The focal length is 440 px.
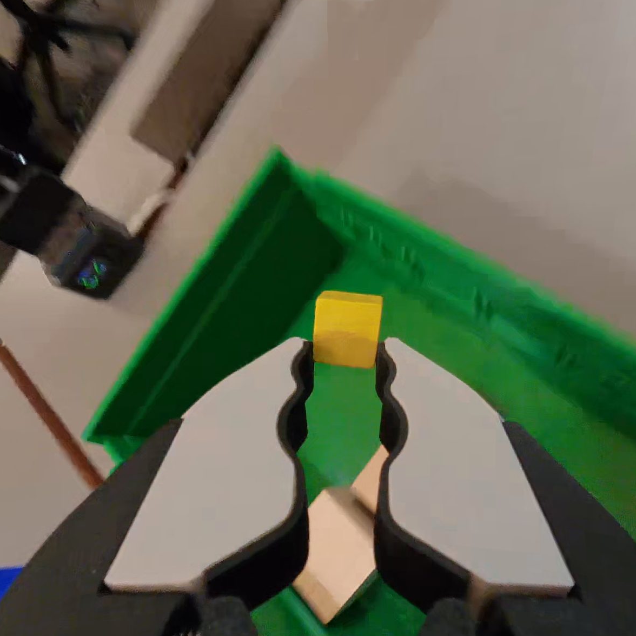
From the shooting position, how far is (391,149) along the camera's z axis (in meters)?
0.358

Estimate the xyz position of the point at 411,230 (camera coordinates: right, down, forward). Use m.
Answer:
(0.046, -0.040, 0.214)

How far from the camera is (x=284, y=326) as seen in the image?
0.342m

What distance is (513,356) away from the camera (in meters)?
0.261

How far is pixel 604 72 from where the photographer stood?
0.298 meters

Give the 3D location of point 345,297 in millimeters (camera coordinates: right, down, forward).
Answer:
(9, -5, 138)

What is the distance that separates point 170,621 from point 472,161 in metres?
0.334

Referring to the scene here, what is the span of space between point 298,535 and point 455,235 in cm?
27.9

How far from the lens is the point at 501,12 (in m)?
0.347

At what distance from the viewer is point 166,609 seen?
0.186 ft

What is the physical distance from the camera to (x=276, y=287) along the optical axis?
1.042ft

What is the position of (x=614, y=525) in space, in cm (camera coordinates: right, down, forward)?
(4.8, 3.4, 6.4)

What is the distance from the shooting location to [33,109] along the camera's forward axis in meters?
2.060

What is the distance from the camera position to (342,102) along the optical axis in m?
0.394

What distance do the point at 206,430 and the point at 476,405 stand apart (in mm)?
59
